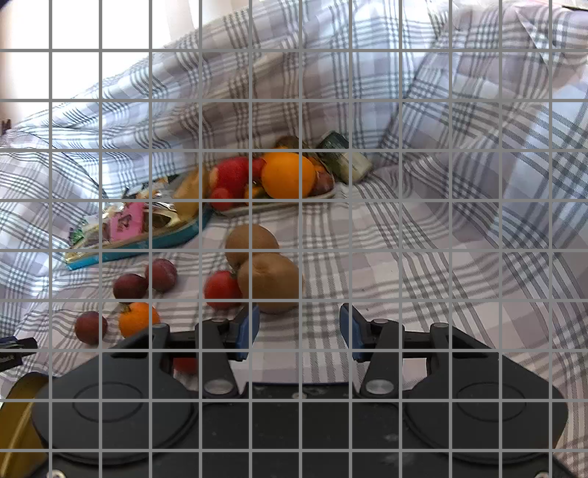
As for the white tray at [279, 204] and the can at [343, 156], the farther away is the can.
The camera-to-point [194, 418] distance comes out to 4 centimetres.
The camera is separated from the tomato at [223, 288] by 23 centimetres.
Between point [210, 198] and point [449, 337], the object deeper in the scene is point [210, 198].
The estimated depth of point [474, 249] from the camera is 23 centimetres.
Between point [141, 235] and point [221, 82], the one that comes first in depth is point [141, 235].
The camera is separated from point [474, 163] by 21 centimetres.
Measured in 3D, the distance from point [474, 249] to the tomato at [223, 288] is 24 centimetres.
